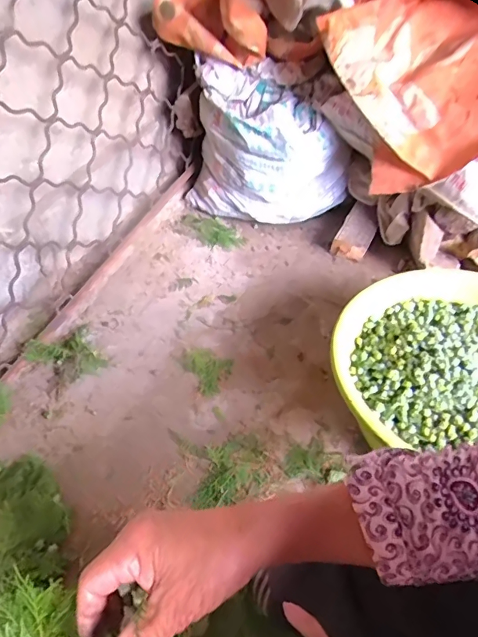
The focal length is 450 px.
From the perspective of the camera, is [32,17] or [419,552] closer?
[419,552]

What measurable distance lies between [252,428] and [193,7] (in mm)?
1028

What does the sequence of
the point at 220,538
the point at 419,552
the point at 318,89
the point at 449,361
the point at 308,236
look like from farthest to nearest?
the point at 308,236 > the point at 318,89 > the point at 449,361 > the point at 419,552 > the point at 220,538

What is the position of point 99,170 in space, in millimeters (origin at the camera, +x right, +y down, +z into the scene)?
(-360, -382, 1165)

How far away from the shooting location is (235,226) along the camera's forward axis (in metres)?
1.298

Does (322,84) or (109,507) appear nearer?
(109,507)

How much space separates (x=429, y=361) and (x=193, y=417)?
1.471 feet

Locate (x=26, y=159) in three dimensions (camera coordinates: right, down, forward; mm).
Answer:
(-471, -351, 1001)

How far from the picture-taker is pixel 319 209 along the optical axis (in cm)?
124.3

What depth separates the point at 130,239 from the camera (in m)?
1.235

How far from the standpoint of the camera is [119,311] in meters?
1.098

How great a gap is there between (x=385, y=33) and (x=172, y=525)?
942 mm

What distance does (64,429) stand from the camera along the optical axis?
883 millimetres

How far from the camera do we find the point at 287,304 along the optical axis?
1095mm

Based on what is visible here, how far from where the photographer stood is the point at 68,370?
96.7 centimetres

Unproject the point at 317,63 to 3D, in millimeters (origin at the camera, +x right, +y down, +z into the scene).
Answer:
(183, -599, 1062)

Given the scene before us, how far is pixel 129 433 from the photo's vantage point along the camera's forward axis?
2.879ft

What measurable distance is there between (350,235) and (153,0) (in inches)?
29.45

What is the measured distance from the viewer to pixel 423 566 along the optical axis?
0.304m

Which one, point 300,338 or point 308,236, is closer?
point 300,338

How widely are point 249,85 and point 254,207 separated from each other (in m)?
0.295

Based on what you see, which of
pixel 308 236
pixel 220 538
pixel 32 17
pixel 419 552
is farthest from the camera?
pixel 308 236

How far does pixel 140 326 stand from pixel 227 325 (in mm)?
204
